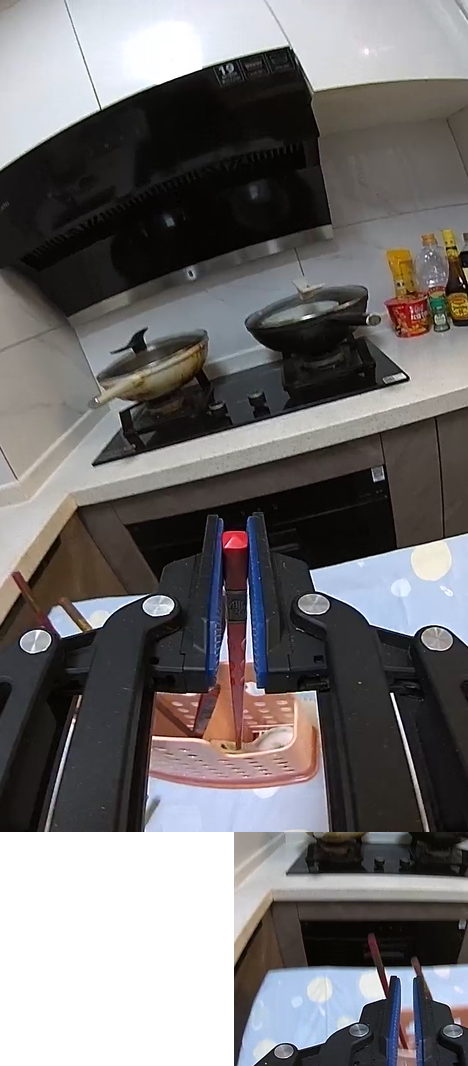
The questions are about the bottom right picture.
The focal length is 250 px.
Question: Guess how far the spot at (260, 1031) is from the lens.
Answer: approx. 40.9 cm

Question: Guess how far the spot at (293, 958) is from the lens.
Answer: approx. 93.8 cm

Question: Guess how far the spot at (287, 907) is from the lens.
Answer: approx. 78.8 cm

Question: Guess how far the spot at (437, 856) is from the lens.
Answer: approx. 91.5 cm

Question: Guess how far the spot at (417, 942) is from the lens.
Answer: approx. 87.1 cm

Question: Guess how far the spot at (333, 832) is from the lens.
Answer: approx. 81.2 cm

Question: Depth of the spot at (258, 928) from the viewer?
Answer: approx. 66.5 cm

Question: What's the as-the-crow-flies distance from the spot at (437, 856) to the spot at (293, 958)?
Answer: approx. 71.5 cm

